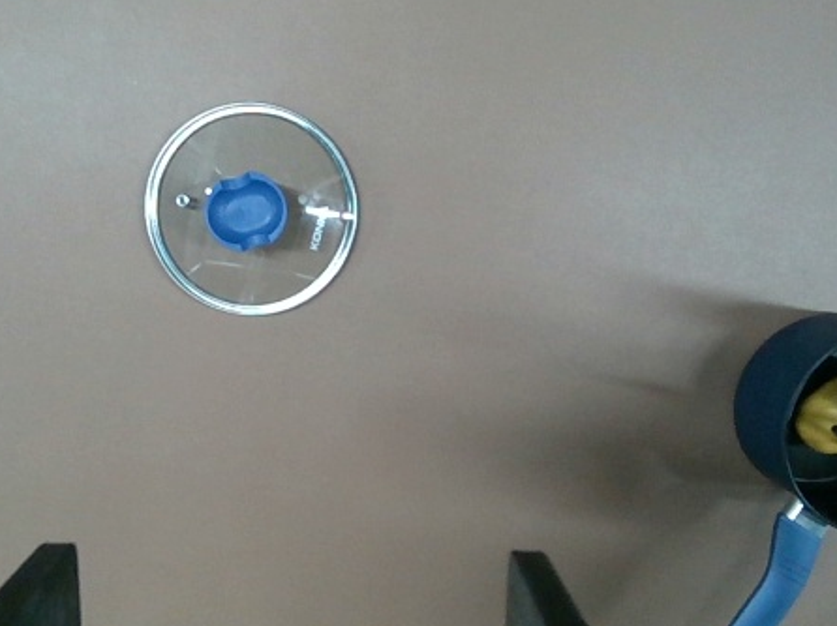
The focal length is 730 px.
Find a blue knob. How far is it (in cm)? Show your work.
Location: (248, 205)
Edges: (206, 220), (285, 202)
Span in pixels = √((285 − 206)² + (220 − 202)²) = 81 px
Physical span ≈ 6.2 cm
Depth = focal length × physical span ÷ span in pixels = 730 × 6.2 ÷ 81 = 55.9 cm
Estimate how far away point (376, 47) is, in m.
0.581
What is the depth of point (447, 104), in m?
0.588
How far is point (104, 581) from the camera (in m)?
0.648
